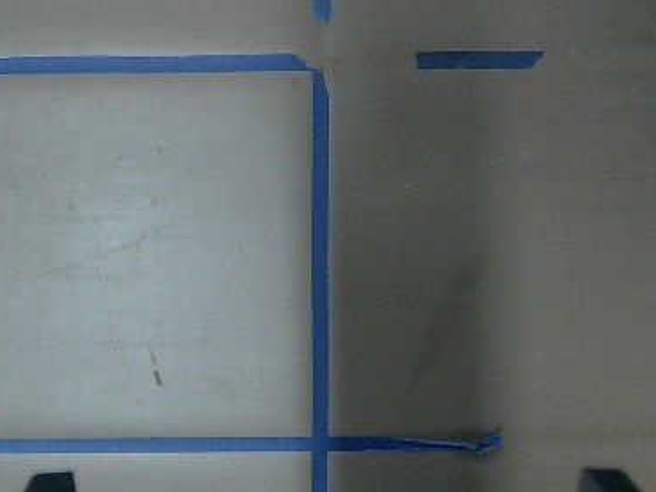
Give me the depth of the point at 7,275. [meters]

Around 0.494 meters

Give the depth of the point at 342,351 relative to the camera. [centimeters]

Around 51.6 centimeters

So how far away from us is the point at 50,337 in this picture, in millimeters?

Around 504 millimeters

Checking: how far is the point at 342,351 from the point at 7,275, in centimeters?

Around 21.1 centimeters

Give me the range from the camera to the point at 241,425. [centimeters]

Around 52.5 centimeters

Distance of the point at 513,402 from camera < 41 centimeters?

No

